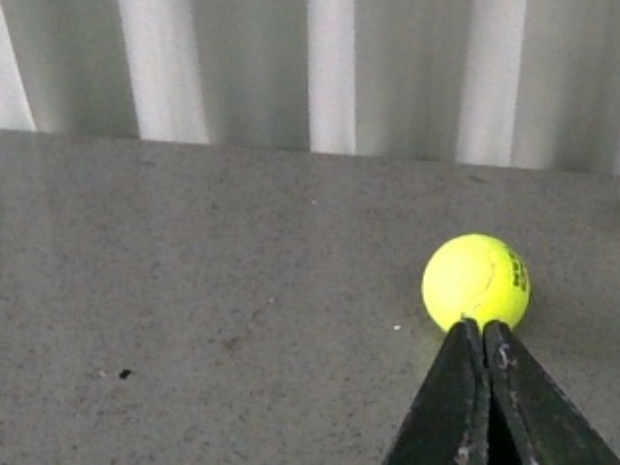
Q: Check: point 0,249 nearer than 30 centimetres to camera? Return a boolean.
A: false
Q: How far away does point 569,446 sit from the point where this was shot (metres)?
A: 0.074 metres
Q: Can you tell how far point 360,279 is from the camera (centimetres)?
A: 56.0 centimetres
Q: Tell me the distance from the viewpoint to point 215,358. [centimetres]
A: 49.6 centimetres
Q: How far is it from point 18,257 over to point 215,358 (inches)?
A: 7.2 inches
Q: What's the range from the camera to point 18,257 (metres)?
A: 0.586 metres
